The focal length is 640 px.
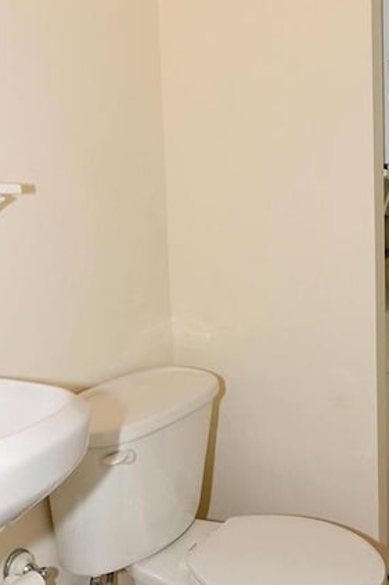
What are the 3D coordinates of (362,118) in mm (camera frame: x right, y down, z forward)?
(437, -451, 1611)

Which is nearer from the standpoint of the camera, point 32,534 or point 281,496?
point 32,534

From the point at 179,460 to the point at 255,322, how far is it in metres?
0.48

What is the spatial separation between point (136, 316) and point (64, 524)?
607mm

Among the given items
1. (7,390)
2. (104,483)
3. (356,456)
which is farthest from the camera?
(356,456)

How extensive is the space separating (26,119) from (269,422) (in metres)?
1.04

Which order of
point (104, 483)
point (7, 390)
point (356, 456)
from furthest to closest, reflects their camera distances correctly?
1. point (356, 456)
2. point (104, 483)
3. point (7, 390)

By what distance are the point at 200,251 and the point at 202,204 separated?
0.47 ft

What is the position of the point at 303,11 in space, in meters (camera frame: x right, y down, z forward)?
(0.29, -0.75, 1.67)

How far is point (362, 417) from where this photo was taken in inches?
67.5

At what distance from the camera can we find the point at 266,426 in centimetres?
188

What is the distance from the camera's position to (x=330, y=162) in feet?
5.49

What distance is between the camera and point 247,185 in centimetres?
183

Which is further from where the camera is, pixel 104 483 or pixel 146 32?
pixel 146 32

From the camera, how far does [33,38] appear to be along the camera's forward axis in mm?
1516

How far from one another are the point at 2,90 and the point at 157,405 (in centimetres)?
79

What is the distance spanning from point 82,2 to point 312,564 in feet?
4.82

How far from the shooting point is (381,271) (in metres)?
1.69

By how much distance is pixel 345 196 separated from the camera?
5.46 feet

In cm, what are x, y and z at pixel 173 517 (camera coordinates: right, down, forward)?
(-5, 56, 160)

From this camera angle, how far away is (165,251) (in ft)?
6.52

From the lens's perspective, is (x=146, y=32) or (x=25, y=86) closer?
(x=25, y=86)

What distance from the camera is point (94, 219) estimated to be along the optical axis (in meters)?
1.71
